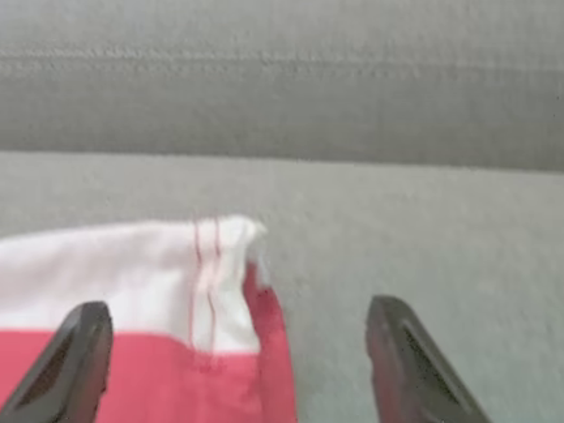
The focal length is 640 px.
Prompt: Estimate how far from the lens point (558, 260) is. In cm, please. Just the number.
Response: 19.5

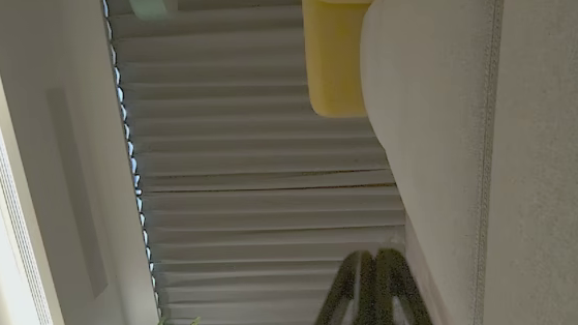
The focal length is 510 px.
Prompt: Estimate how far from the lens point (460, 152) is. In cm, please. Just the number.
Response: 59.2

